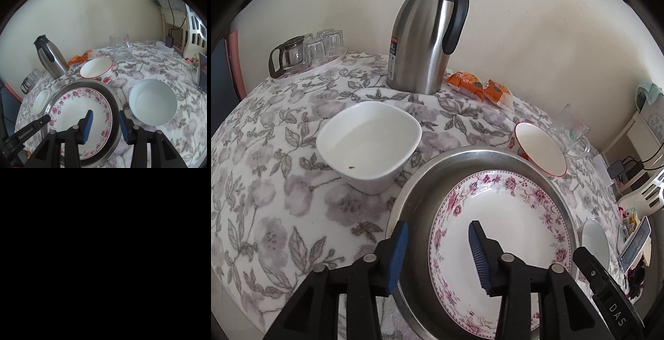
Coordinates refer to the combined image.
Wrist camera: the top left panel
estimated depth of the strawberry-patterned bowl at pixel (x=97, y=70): 12.2 inches
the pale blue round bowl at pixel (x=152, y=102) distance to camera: 6.5 inches
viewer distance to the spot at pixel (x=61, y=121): 7.5 inches
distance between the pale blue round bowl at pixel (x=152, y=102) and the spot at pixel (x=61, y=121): 9.8 inches
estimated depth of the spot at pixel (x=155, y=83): 6.6 inches
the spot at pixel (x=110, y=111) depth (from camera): 5.9 inches
